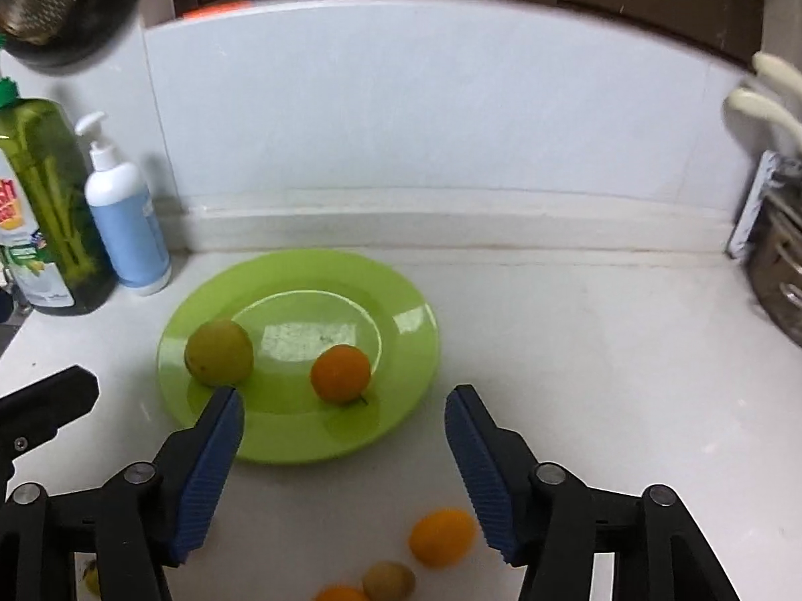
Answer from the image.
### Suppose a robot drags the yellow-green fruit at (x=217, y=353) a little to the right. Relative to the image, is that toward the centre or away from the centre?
toward the centre

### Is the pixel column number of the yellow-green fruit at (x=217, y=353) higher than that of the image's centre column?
no

